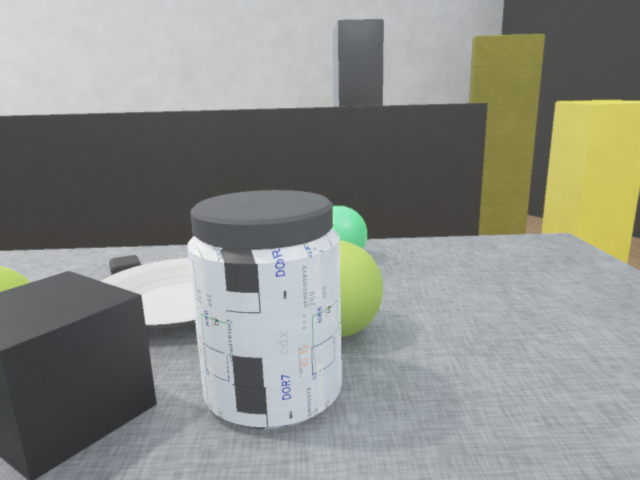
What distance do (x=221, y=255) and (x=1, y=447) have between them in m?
0.14

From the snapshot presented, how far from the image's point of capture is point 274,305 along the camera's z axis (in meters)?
0.24

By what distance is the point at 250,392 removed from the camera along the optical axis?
25.2 cm

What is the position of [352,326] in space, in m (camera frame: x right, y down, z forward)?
(0.022, 0.059, 0.337)

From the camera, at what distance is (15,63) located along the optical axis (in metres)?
2.24

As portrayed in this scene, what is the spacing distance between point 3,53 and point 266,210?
2.54m

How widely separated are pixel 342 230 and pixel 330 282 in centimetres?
23.2

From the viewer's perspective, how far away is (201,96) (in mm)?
2742

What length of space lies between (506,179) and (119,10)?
6.752 feet

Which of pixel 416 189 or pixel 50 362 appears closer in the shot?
pixel 50 362

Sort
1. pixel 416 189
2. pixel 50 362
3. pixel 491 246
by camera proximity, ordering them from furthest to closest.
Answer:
pixel 416 189
pixel 491 246
pixel 50 362

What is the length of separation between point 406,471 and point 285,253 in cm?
11.7

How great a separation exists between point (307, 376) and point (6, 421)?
0.14 metres

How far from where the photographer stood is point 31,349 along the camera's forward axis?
0.731 feet

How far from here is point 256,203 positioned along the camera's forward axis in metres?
0.26

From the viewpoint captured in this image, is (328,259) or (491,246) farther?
(491,246)

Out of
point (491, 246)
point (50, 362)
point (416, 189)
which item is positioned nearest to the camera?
point (50, 362)

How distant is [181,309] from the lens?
1.331 feet

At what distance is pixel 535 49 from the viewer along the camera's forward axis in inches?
87.44

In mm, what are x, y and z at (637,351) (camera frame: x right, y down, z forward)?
(213, 75, 332)

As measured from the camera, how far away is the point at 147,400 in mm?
281

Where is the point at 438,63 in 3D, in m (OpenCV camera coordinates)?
(0.874, -1.301, 3.650)
